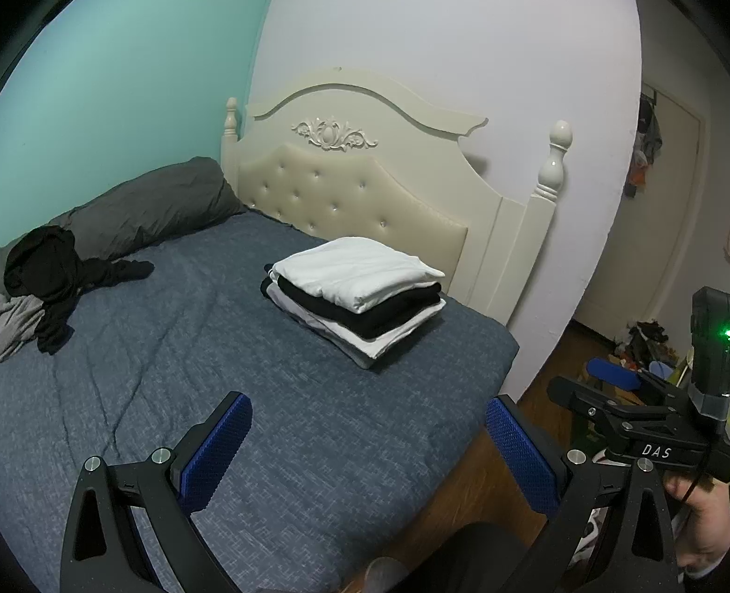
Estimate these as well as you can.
Input: Is the distance from the camera to the surface at (434, 123) greater than the distance to the surface at (493, 476)? (yes/no)
Output: No.
Input: Is the surface at (165, 269) more in the foreground than the surface at (286, 75)? (yes/no)
Output: Yes.
Input: Is it more than 80 inches from the camera to the surface at (534, 373)? (yes/no)
Output: No.
Input: Estimate the camera's range to the surface at (283, 119). Spell it out.
Output: Thirty-eight inches.
Input: Estimate the camera's range to the surface at (596, 232). Spell it out.
Output: Twenty-two inches.
Input: how far away is the surface at (165, 269) from the surface at (434, 123)
Spell it out.
Output: Thirty-seven inches.
Input: Between the surface at (286, 75) and the surface at (283, 119), what's the distance? Spell it out.
Output: Twelve inches.
